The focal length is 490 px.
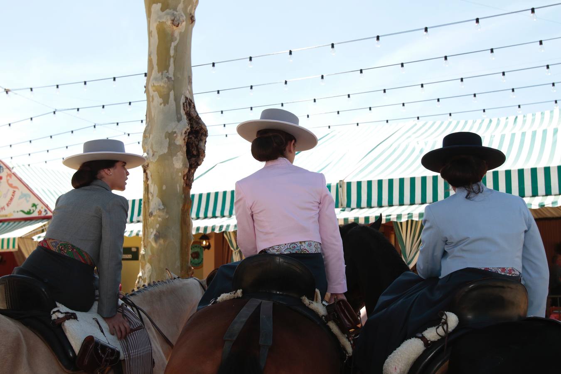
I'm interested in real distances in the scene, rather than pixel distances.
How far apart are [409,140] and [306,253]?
382 inches

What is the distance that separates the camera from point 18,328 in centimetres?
237

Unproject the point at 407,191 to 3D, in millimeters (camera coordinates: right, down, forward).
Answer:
(2395, 83, 9328)

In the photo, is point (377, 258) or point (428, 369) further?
point (377, 258)

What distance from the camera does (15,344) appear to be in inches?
90.5

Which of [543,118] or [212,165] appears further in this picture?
[212,165]

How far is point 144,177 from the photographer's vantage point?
5.45 m

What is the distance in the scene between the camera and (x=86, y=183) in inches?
120

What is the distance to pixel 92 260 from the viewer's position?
290cm

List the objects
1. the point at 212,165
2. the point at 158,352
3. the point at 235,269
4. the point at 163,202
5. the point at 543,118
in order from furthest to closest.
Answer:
the point at 212,165
the point at 543,118
the point at 163,202
the point at 158,352
the point at 235,269

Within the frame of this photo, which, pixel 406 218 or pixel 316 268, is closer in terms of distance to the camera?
pixel 316 268

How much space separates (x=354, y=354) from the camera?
7.93ft

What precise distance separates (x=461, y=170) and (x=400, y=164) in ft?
25.7

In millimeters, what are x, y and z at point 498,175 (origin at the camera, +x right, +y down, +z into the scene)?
(3791, -198, 8555)

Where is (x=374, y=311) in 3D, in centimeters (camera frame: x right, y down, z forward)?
(49, 66, 260)

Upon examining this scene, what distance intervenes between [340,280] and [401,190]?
7014 millimetres

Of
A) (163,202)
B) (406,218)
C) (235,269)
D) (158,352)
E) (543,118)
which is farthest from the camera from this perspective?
(543,118)

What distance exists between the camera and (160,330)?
3.34 m

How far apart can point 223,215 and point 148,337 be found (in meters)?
8.00

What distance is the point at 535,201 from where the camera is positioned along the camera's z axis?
8031 millimetres

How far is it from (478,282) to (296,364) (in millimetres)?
794

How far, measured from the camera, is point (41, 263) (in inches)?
109

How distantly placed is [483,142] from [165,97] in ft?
23.2
